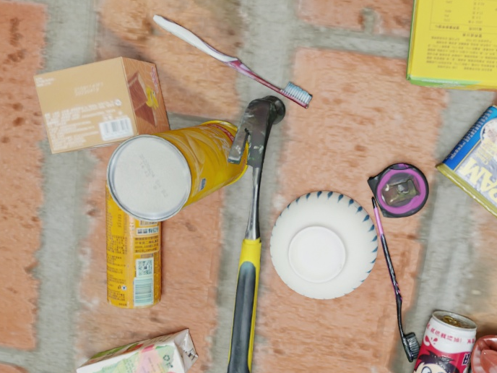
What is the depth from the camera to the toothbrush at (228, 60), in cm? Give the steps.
Edge pixels: (154, 16), (310, 101)
Physical span parallel to the image plane ≈ 18.6 cm
Apparent span = sqrt((310 - 154)^2 + (101 - 16)^2) = 178 px
Focal length ≈ 660 px
Depth = focal length * physical span / apparent span = 660 * 18.6 / 178 = 69.0 cm
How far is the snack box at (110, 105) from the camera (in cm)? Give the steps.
Edge pixels: (42, 115), (161, 90)
Physical span parallel to the image plane ≈ 12.4 cm
Apparent span = sqrt((161 - 42)^2 + (115 - 90)^2) = 122 px
Depth = focal length * physical span / apparent span = 660 * 12.4 / 122 = 67.1 cm
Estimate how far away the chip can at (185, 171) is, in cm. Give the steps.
Edge pixels: (114, 201), (246, 160)
Physical span parallel to the image plane ≈ 12.8 cm
Apparent span = sqrt((246 - 114)^2 + (201 - 160)^2) = 138 px
Depth = focal length * physical span / apparent span = 660 * 12.8 / 138 = 61.2 cm
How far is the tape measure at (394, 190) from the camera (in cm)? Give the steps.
Edge pixels: (376, 203), (427, 181)
Physical span parallel to the image plane ≈ 5.8 cm
Apparent span = sqrt((427 - 376)^2 + (203 - 181)^2) = 56 px
Depth = focal length * physical span / apparent span = 660 * 5.8 / 56 = 68.4 cm
